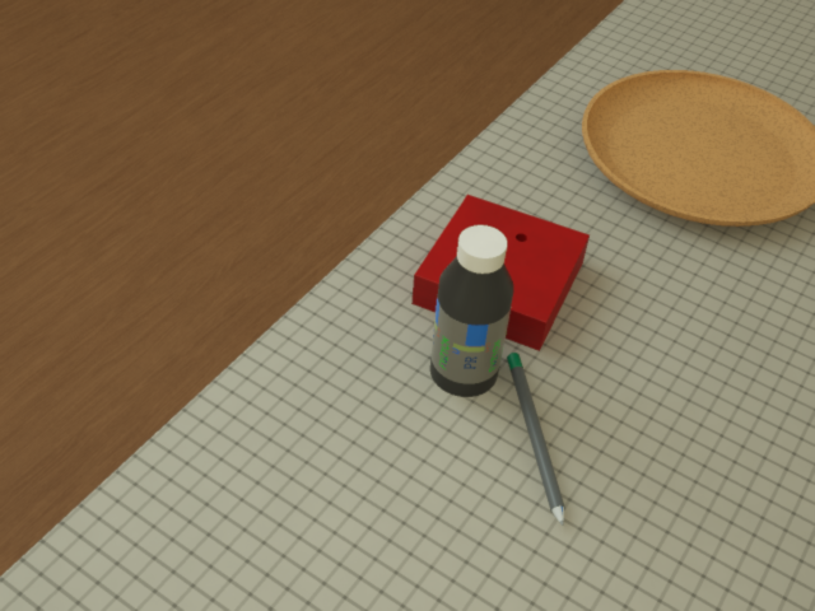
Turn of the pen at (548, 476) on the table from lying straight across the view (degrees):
81 deg
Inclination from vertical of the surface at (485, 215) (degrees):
90 deg
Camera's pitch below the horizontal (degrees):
46 deg
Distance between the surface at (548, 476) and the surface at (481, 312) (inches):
5 inches
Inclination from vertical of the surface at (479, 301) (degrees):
25 deg
